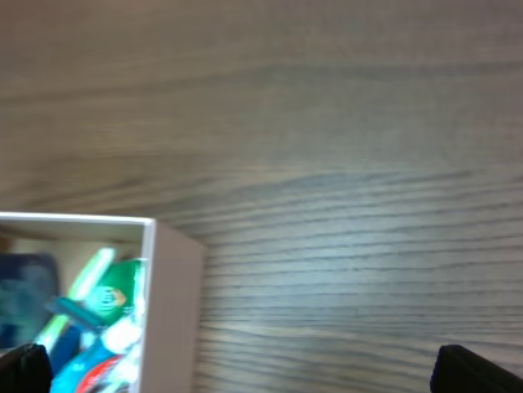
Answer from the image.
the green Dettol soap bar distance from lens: 30 cm.
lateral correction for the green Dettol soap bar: Left.
